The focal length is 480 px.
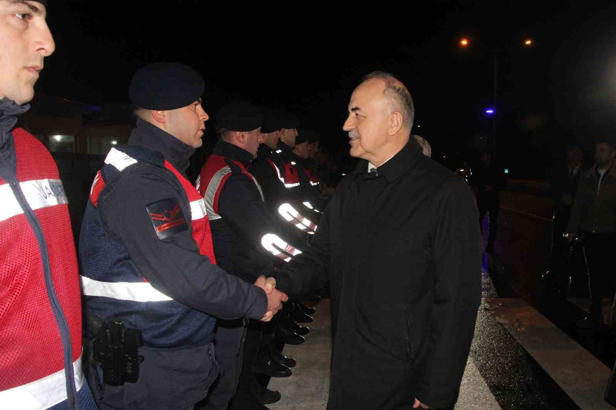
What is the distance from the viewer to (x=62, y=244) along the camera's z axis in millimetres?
1598

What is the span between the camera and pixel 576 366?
4.70 meters

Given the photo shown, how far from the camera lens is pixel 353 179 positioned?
2607 millimetres

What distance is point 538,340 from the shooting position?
17.8 feet

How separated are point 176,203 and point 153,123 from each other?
0.57m

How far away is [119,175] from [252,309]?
904mm

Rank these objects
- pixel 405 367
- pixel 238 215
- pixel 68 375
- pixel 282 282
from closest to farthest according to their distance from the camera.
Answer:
1. pixel 68 375
2. pixel 405 367
3. pixel 282 282
4. pixel 238 215

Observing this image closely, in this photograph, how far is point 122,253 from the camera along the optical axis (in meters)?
2.12

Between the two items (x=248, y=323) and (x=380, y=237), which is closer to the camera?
(x=380, y=237)

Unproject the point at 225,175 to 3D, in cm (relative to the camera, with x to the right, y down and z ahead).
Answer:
(-59, -21, 343)

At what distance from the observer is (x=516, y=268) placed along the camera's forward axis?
915 cm

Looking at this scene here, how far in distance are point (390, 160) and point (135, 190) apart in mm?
1198

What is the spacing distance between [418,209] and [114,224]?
1344 millimetres

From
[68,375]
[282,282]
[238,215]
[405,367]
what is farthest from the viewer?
[238,215]

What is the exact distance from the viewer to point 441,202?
215cm

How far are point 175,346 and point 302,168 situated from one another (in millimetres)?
5489

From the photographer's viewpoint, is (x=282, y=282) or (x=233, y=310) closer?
(x=233, y=310)

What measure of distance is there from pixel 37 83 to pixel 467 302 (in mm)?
5842

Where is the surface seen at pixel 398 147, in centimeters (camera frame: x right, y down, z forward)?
(46, -29, 244)

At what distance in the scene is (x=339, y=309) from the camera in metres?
2.36

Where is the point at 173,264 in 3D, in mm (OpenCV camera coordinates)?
(-583, 259, 2074)

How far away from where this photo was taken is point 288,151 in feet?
20.9
